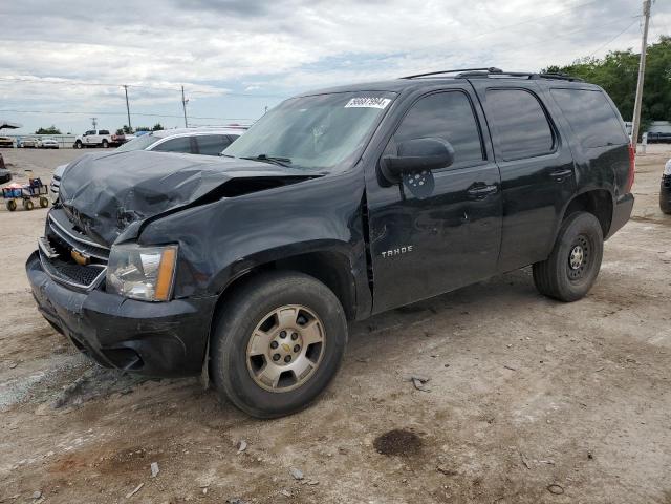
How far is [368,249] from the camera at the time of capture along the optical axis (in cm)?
347

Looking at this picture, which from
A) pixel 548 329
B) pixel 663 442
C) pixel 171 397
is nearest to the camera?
pixel 663 442

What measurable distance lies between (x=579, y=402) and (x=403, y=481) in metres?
1.38

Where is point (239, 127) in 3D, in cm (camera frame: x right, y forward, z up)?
(-198, 1150, 256)

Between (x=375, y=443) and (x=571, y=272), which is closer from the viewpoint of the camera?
(x=375, y=443)

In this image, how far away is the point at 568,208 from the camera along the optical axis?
16.3 feet

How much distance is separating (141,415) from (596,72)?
67153 mm

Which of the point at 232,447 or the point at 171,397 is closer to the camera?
the point at 232,447

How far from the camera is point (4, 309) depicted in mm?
5418

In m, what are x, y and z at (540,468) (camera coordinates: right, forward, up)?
(1.01, 2.76, -1.07)

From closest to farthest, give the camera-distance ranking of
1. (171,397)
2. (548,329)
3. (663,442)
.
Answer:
(663,442) → (171,397) → (548,329)

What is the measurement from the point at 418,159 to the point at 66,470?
2570 mm

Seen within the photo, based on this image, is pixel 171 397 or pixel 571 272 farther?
pixel 571 272

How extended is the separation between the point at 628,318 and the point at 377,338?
2.21 meters

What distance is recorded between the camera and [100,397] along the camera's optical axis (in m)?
3.59

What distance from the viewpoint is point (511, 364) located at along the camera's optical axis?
396 centimetres

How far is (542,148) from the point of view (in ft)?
15.0

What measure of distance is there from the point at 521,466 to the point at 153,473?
1.83 meters

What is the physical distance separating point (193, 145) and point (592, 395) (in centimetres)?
840

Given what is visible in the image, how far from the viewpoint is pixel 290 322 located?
3160 millimetres

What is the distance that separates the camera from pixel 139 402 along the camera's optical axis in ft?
11.5

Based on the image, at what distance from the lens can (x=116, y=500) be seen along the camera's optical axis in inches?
102

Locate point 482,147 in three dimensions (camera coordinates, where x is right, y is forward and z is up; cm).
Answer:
(109, 414, 77)
